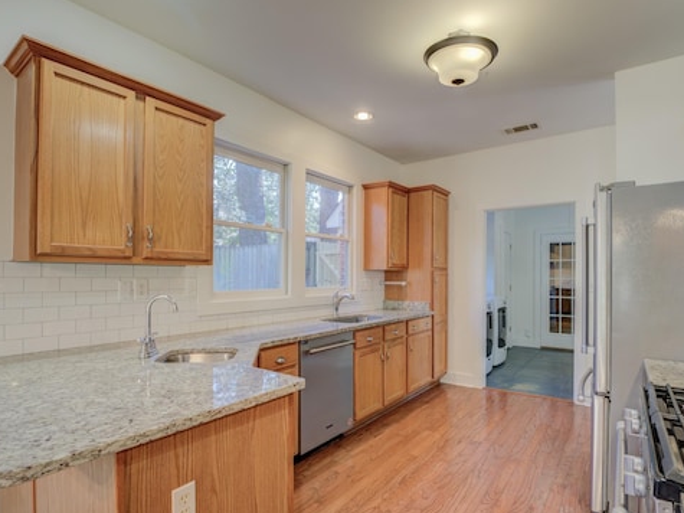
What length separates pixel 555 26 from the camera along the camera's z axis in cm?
231

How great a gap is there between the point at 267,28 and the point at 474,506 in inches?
121

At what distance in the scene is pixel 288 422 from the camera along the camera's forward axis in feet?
4.41

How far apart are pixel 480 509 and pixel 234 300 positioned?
212 cm

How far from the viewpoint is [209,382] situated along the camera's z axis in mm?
1372

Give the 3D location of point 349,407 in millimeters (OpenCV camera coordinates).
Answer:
(59, 1200, 2995)

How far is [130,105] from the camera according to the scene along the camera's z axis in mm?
2074

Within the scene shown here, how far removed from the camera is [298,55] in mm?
2679

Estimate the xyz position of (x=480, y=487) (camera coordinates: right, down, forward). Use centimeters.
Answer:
(87, 146, 232)

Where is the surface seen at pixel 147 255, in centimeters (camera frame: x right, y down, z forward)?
(-105, 0, 212)

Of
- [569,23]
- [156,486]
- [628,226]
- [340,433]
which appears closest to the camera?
[156,486]

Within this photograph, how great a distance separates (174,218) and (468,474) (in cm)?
247

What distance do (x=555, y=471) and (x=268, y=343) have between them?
6.92 ft

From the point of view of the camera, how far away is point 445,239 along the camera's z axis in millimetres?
4740

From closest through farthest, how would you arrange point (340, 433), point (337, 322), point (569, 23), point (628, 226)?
point (628, 226)
point (569, 23)
point (340, 433)
point (337, 322)

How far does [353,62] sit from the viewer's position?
276 cm

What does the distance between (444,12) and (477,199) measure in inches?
106

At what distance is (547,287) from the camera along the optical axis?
6.85 metres

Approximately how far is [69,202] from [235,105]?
155 cm

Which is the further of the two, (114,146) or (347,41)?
(347,41)

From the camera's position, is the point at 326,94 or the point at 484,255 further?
the point at 484,255

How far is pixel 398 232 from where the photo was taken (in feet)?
14.4

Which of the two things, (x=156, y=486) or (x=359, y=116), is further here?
(x=359, y=116)
